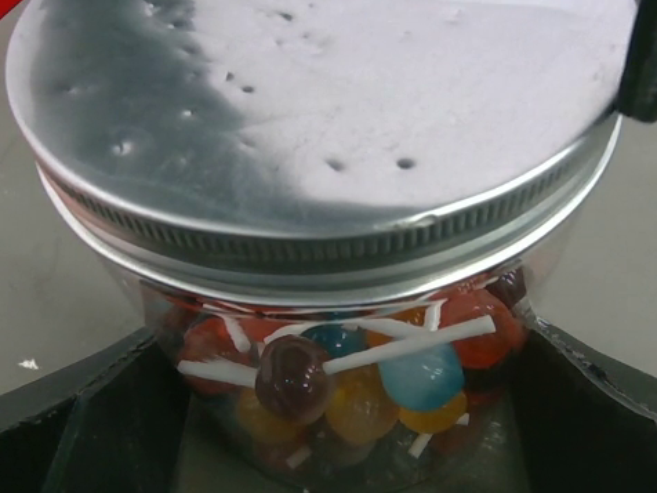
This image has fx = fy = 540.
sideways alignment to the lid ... 0.006 meters left
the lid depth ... 0.061 meters
